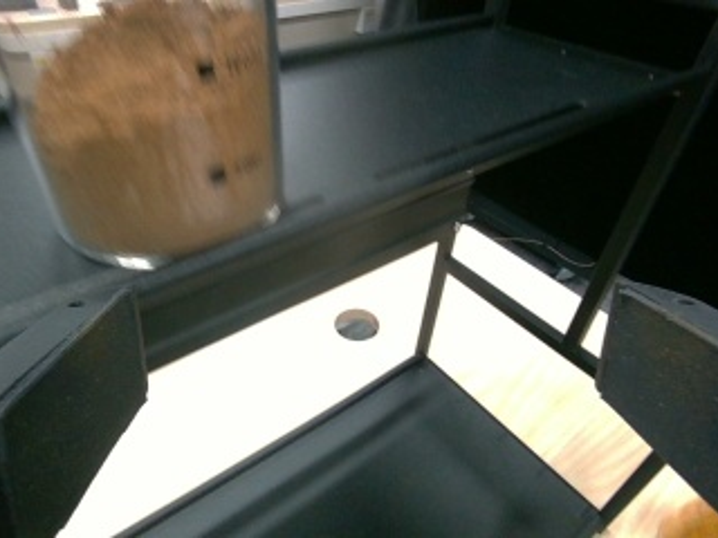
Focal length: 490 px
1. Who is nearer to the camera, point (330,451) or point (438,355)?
Looks like point (330,451).
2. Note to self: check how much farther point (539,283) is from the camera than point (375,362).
It's 0.105 meters deeper.
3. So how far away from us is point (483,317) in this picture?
Estimated at 0.500 meters.
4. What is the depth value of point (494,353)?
It's 0.464 meters away.
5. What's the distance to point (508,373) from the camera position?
Roughly 0.446 meters.
